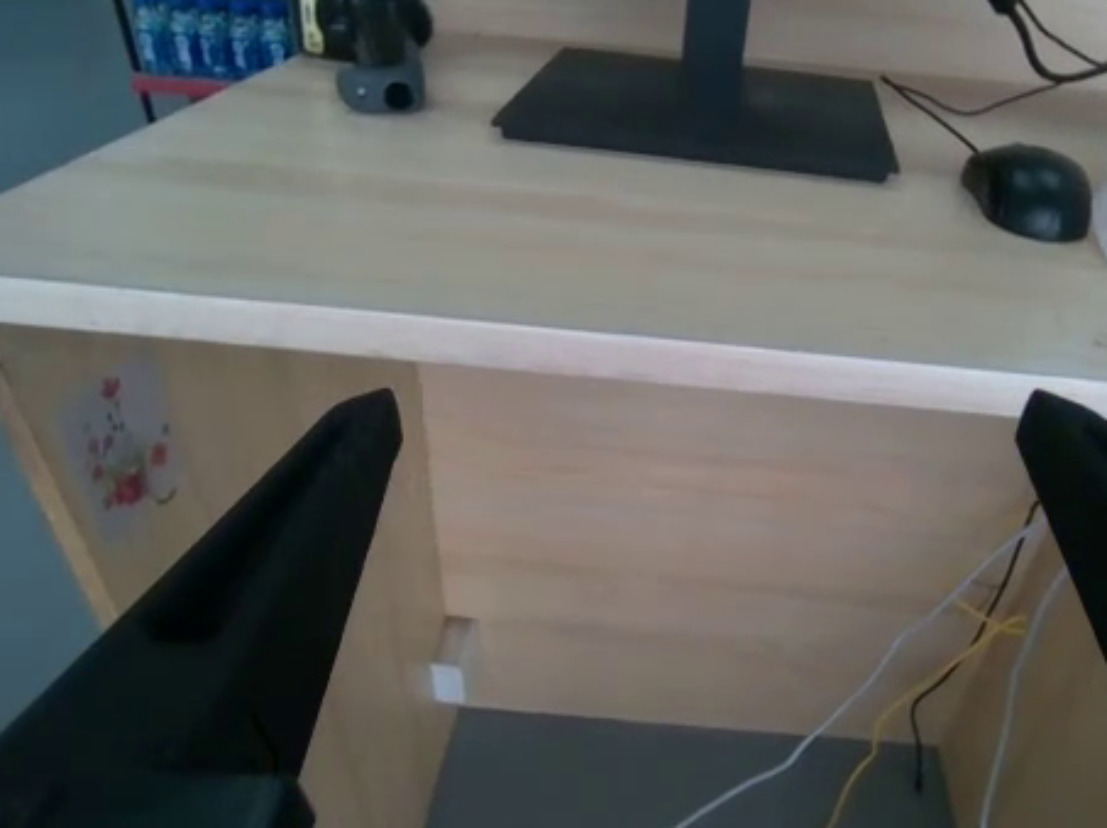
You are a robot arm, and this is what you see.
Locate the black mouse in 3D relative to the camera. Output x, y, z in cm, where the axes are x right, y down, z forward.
[18.7, -12.6, 38.3]
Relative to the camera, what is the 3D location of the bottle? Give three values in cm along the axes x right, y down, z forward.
[-62.3, -62.7, 122.1]
